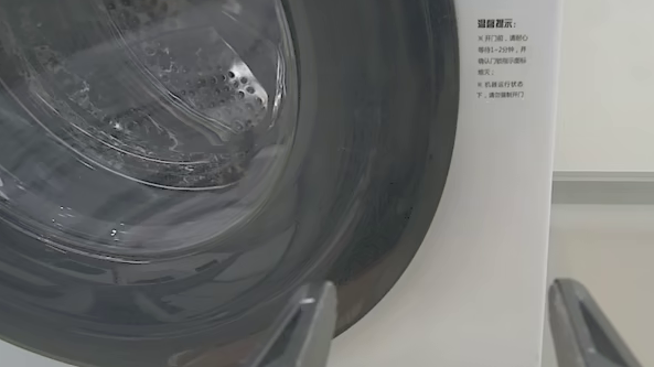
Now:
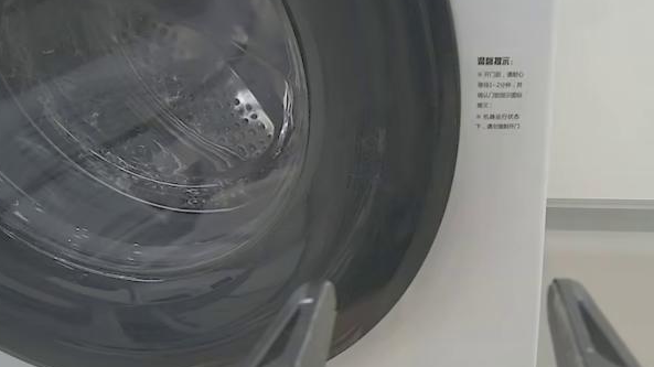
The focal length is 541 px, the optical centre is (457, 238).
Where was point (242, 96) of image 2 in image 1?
[236, 68]
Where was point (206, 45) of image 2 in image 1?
[198, 15]
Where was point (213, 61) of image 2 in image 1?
[205, 32]
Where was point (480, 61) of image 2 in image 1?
[480, 23]
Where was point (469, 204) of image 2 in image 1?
[470, 179]
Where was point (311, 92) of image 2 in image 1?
[300, 61]
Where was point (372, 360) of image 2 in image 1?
[373, 341]
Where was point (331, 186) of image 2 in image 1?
[324, 162]
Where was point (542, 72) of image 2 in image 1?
[547, 36]
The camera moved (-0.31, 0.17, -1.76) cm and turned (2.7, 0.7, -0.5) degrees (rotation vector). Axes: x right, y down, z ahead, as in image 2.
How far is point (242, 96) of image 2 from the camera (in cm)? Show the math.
In image 1: (236, 68)
Lens distortion: small
With the camera's turn undone = (236, 68) rotated by (-2.7, -0.7, 0.5) degrees = (233, 93)
Shift in x = 233 − 242 = -9 px, too small to triangulate
Depth by eye ≈ 38.9 cm
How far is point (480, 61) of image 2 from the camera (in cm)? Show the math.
In image 1: (480, 23)
Lens distortion: small
With the camera's turn undone = (480, 23) rotated by (-2.7, -0.7, 0.5) degrees = (475, 52)
Shift in y = 52 − 61 = -9 px, too small to triangulate
Depth by eye ≈ 32.3 cm
